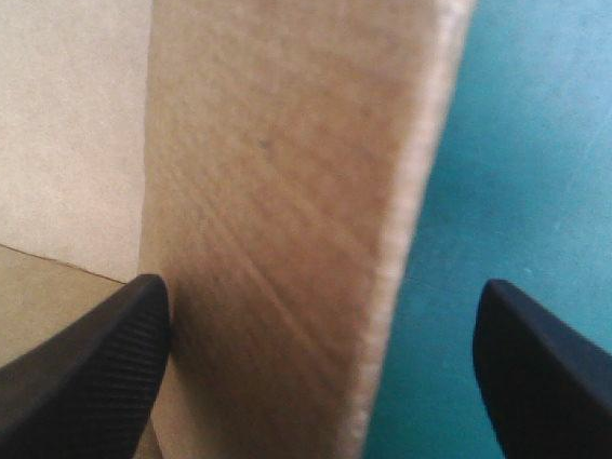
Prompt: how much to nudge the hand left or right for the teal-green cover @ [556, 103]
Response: Right: 6.6 cm

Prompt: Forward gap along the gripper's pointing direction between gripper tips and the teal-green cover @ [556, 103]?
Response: 4.5 cm

